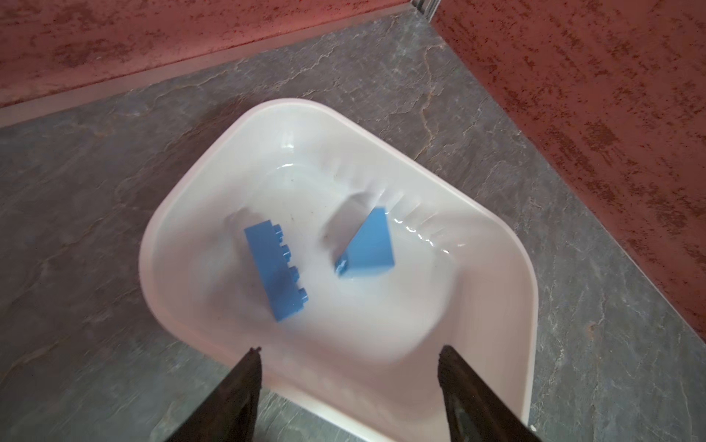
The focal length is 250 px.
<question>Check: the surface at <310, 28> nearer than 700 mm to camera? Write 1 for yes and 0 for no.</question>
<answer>1</answer>
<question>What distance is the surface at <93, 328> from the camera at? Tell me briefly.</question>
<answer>The surface at <93, 328> lies at roughly 16.0 cm from the camera.</answer>
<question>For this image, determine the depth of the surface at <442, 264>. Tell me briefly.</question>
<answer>The camera is separated from the surface at <442, 264> by 24.3 cm.</answer>
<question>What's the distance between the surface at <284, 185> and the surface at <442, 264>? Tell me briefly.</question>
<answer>Taking depth into account, the surface at <284, 185> and the surface at <442, 264> are 16.5 cm apart.</answer>
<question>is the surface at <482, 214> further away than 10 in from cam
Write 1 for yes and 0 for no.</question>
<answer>0</answer>
